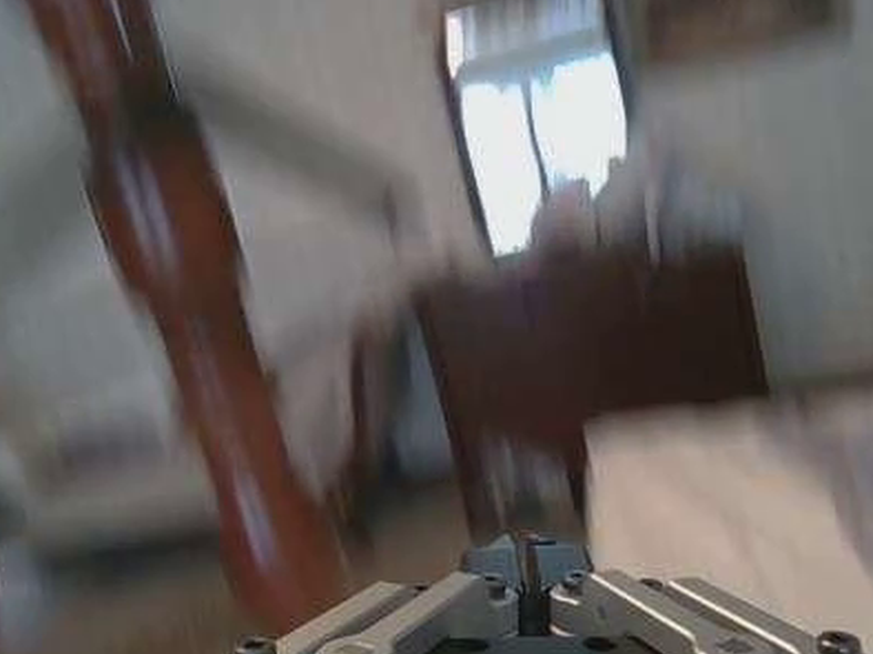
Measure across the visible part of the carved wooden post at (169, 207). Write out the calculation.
Real span: about 7.4 cm
Edge pixels: (102, 231), (221, 190)
Apparent span = sqrt((221 - 102)^2 + (231 - 190)^2) = 126 px
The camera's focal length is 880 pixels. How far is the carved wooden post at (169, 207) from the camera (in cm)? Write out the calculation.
Depth = focal length * real span / apparent span = 880 * 7.4 / 126 = 51.7 cm
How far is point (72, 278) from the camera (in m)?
3.706
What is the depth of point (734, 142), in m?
3.309
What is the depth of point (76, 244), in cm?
367.3
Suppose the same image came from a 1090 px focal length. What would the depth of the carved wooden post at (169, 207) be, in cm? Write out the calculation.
Depth = focal length * real span / apparent span = 1090 * 7.4 / 126 = 64.0 cm
